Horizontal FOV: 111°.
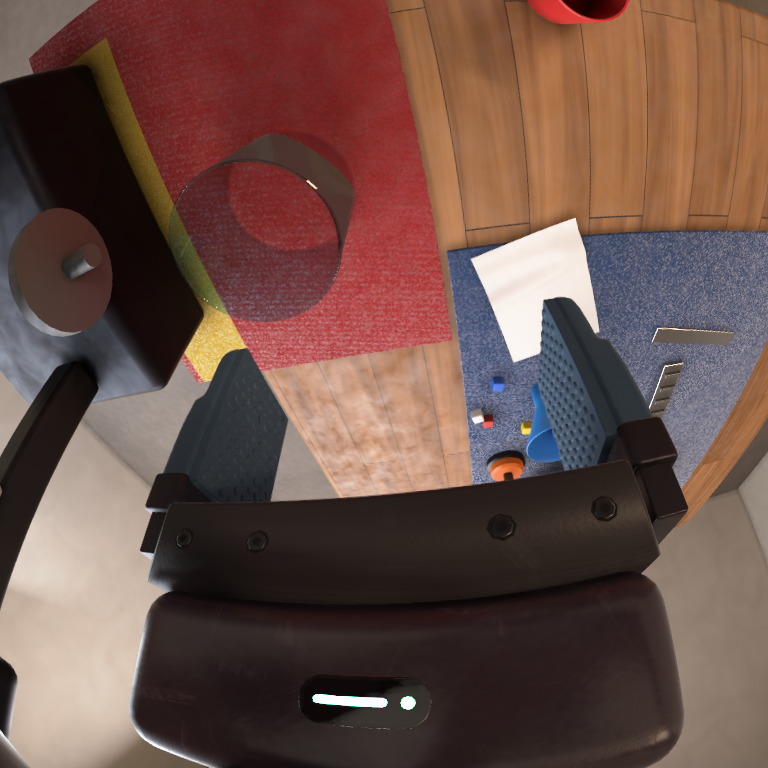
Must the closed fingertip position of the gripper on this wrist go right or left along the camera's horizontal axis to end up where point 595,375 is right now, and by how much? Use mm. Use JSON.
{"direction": "right", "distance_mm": 45}

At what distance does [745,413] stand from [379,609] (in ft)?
3.974

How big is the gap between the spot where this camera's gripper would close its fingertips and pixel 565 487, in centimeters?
7.9

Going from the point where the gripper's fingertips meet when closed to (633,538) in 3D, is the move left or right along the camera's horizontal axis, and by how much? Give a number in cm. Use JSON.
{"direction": "right", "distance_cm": 3.4}

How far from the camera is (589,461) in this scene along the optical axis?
84mm

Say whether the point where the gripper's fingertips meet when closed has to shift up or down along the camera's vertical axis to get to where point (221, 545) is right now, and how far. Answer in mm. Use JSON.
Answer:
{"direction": "down", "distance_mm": 37}

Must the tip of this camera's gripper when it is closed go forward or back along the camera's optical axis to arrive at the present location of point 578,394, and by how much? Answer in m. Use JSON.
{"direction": "back", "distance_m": 0.044}

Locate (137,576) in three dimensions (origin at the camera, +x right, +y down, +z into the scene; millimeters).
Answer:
(-1761, 1375, 2204)

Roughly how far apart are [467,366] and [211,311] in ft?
1.420

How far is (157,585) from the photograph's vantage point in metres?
0.064

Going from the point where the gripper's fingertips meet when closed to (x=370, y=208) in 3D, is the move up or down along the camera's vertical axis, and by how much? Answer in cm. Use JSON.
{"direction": "up", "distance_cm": 21.8}

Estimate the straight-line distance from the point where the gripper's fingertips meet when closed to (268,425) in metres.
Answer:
0.049

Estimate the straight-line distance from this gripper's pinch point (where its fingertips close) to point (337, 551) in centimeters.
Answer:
7.8

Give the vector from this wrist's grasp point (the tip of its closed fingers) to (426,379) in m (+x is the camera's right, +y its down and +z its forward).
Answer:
(0.070, -0.002, 0.560)

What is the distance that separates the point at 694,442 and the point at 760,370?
27.3 centimetres

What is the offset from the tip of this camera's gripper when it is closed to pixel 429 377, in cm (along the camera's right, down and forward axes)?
(7.4, -0.5, 55.6)

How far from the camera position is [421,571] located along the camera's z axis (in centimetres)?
5.7

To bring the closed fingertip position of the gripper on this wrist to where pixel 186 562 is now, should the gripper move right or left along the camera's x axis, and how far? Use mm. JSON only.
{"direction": "left", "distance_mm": 44}

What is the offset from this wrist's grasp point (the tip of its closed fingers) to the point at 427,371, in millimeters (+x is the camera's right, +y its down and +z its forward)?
(70, -16, 546)

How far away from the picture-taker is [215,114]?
0.371 m
